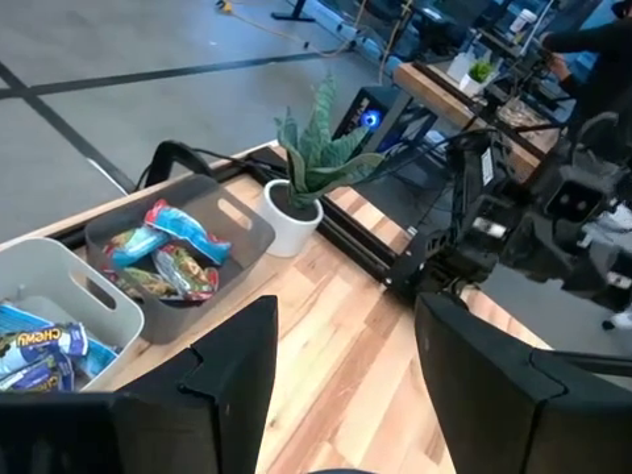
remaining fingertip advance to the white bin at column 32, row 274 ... 10.9 inches
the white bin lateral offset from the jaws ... 11.1 inches left
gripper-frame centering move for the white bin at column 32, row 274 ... 11.1 inches left and 4.5 inches down
